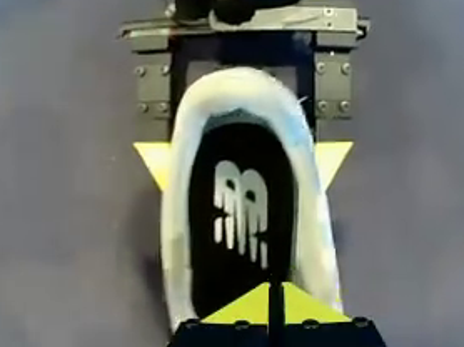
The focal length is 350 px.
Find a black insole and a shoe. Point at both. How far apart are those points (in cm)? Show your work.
Black insole: at (242, 176), depth ≈ 19.3 cm
Shoe: at (246, 212), depth ≈ 19.2 cm
Offset across the image ≈ 2.0 cm
Depth offset = 19.3 − 19.2 = 0.1 cm
Straight-line distance = √(offset across the image² + depth offset²) = √(2.0² + 0.1²) = 2.0 cm
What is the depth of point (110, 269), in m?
0.215
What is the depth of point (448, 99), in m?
0.260
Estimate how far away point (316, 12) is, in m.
0.168
